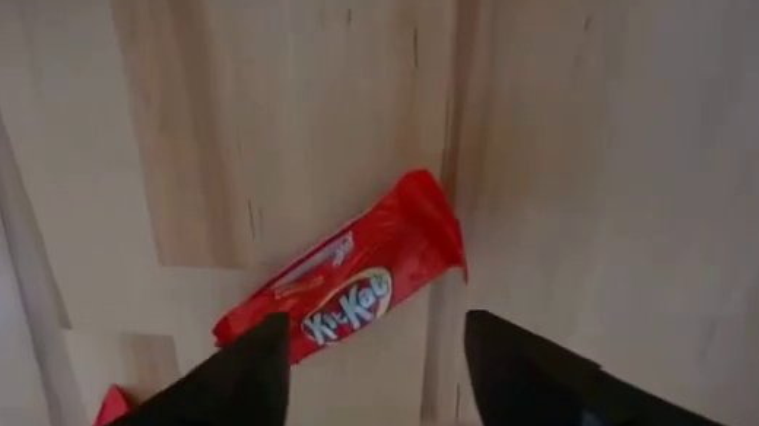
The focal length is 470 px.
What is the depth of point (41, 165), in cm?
15.3
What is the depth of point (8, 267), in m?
0.17
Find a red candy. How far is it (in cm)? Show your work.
Position in the image: (391, 250)
Endpoints: (217, 335), (454, 216)
Size in pixels = √((454 − 217)² + (335 − 216)²) = 265 px
Actual size ≈ 8.3 cm
Depth = focal length × actual size ÷ size in pixels = 470 × 8.3 ÷ 265 = 14.7 cm
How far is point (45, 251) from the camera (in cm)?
16.7
